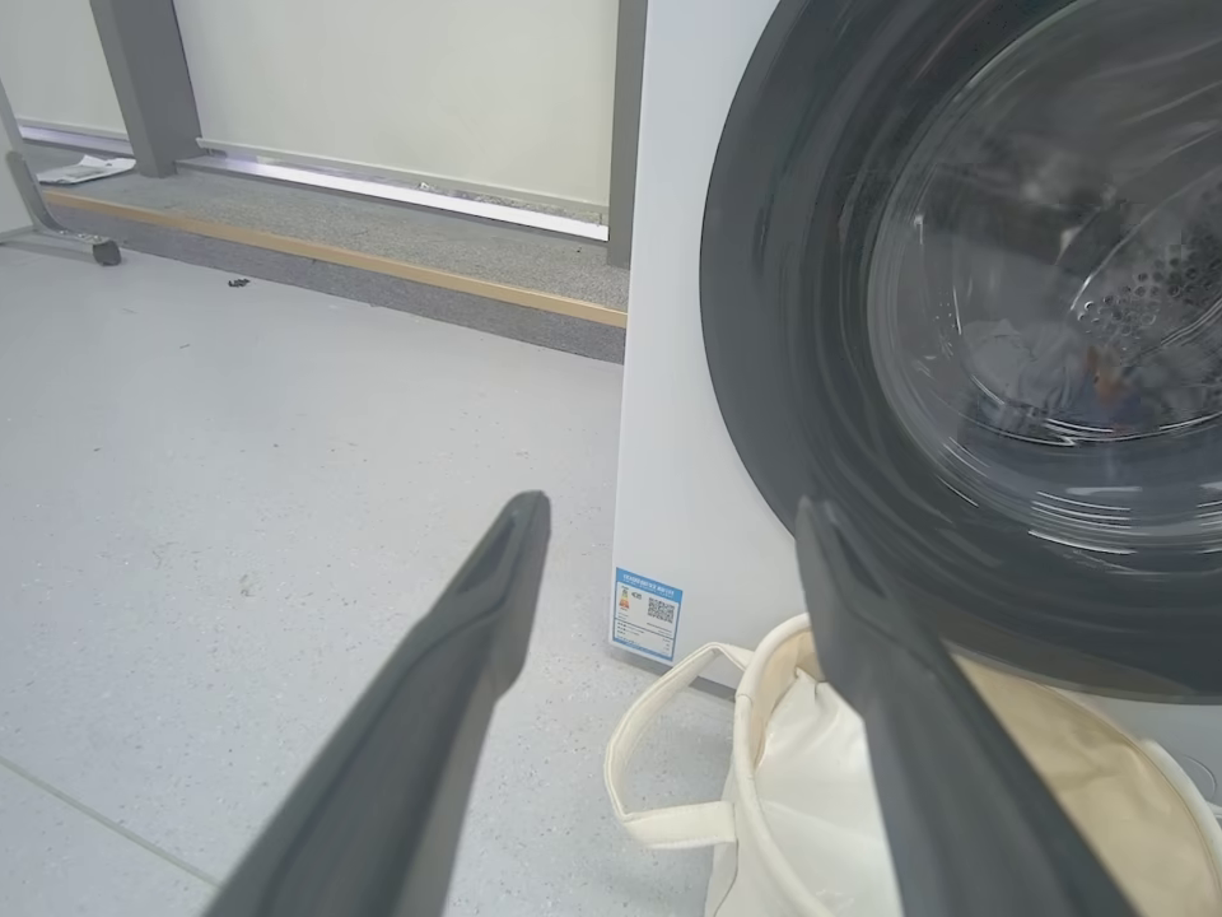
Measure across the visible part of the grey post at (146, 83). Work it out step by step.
Real size: about 13.0 cm
Endpoints: (116, 91), (187, 73)
Apparent size = sqrt((187 - 116)^2 + (91 - 73)^2) = 73 px
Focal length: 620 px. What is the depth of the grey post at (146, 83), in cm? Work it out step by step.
Distance from the camera = focal length * real size / apparent size = 620 * 13.0 / 73 = 110.4 cm
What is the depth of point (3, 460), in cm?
64.9
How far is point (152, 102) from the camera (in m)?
1.168
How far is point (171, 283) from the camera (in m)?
1.026
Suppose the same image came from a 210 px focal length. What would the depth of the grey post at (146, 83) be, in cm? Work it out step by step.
Distance from the camera = focal length * real size / apparent size = 210 * 13.0 / 73 = 37.4 cm
